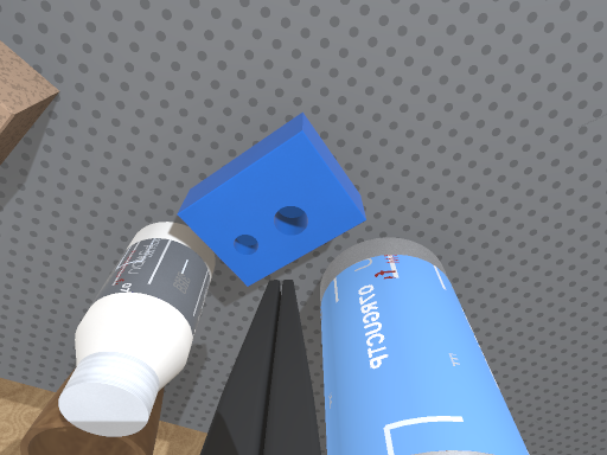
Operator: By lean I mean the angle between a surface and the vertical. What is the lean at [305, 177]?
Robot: Around 90°
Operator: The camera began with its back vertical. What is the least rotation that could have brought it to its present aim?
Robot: Around 58°
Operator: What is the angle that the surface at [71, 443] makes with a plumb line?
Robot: Around 6°
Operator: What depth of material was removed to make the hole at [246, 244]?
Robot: Around 0.007 m
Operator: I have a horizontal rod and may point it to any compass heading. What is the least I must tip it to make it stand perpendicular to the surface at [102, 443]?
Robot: Around 7°
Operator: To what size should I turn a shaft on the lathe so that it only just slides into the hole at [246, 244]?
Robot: Around 0.011 m
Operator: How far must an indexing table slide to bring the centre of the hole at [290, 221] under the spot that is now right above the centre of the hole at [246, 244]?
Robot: Around 0.024 m
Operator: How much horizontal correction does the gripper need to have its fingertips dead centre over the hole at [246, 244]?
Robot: Around 0.023 m
